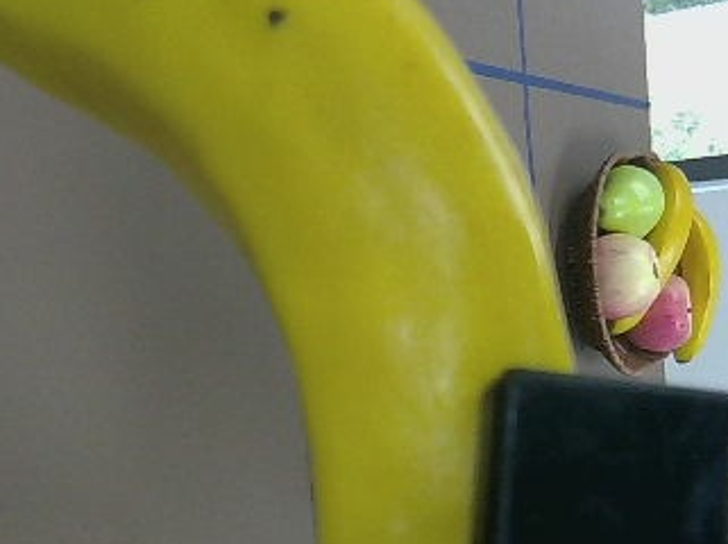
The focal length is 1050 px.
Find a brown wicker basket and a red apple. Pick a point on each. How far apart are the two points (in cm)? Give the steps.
Brown wicker basket: at (579, 227), depth ≈ 102.5 cm
Red apple: at (665, 327), depth ≈ 108.2 cm
Difference in the image plane ≈ 13.8 cm
Depth difference = 108.2 − 102.5 = 5.7 cm
Total distance = √(difference in the image plane² + depth difference²) = √(13.8² + 5.7²) = 14.9 cm
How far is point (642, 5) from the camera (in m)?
1.264
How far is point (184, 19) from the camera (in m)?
0.128
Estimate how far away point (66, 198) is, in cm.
48.8
